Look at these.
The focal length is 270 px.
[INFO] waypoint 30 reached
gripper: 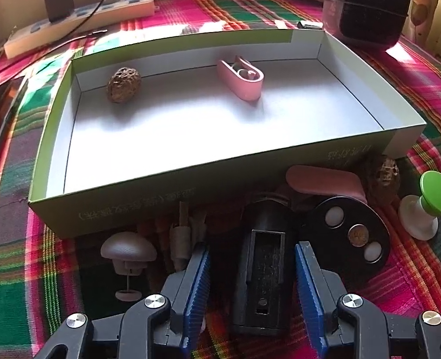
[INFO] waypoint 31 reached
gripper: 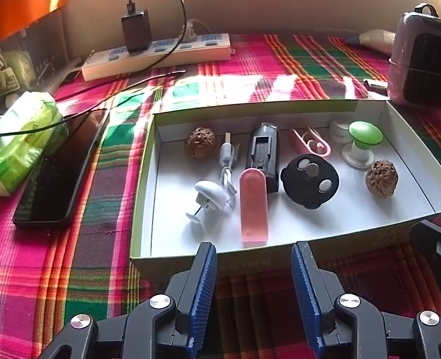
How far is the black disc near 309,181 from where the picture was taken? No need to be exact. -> About 20cm.
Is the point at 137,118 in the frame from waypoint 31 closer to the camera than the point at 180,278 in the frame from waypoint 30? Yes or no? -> No.
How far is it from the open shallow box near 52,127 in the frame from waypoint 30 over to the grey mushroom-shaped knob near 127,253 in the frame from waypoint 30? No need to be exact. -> About 10cm.
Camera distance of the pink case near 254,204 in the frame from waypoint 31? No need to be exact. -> About 17cm.
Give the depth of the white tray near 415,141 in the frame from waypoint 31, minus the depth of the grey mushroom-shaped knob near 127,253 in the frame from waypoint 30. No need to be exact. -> 10cm.
